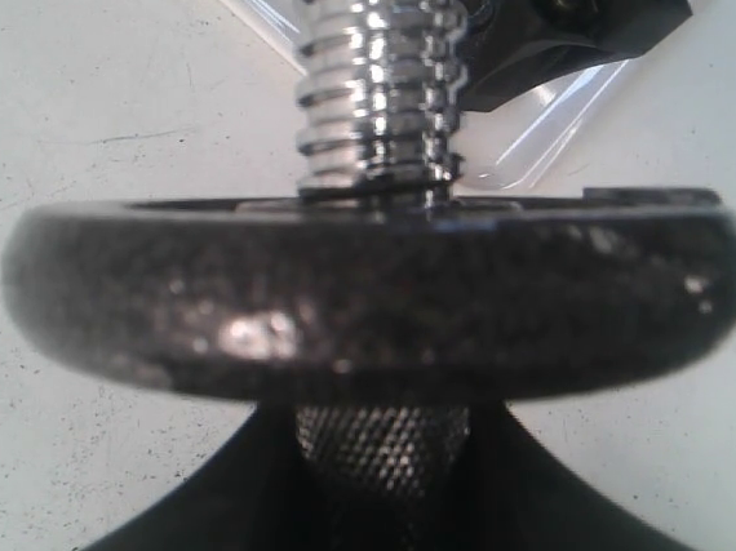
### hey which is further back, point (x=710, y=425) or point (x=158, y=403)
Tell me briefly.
Point (x=710, y=425), it's more distant.

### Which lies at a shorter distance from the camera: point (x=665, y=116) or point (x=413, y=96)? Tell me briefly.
Point (x=413, y=96) is closer.

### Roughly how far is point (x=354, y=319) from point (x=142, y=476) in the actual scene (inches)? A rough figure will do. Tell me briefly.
Approximately 6 in.

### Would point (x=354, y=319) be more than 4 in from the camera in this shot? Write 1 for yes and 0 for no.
0

